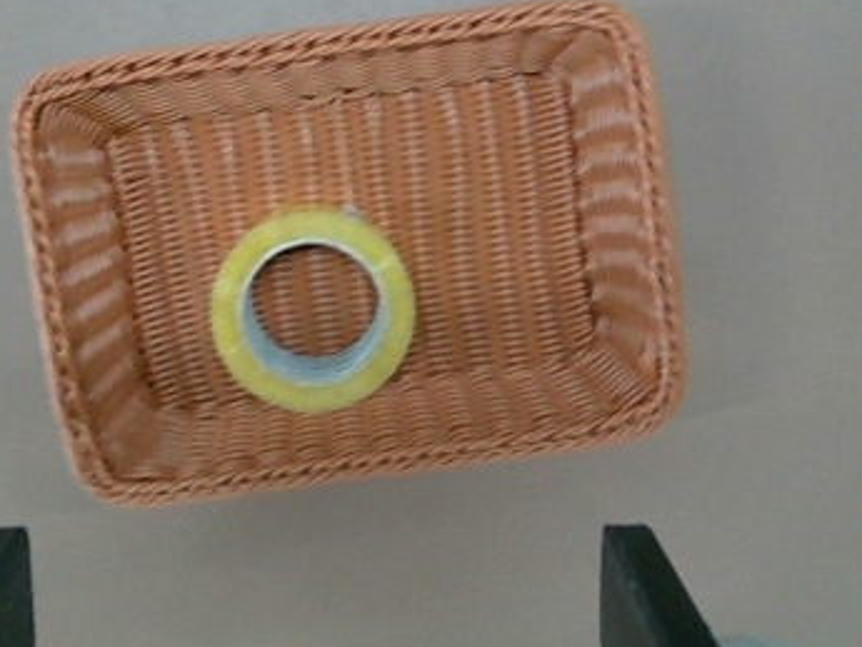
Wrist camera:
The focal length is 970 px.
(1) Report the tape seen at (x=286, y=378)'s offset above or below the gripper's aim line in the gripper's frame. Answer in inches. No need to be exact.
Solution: Shift 3 inches down.
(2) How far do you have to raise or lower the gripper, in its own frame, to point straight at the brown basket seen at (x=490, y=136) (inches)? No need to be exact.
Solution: Move 2 inches up.
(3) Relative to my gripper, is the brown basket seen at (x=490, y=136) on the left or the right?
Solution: My answer: right.
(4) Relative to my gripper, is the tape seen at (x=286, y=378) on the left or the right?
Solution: My answer: left.
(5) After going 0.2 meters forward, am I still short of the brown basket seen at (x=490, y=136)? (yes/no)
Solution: Yes
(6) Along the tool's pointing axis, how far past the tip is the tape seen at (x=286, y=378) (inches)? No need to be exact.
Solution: Estimated 15 inches.
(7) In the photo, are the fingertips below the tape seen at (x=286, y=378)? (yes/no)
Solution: Yes.
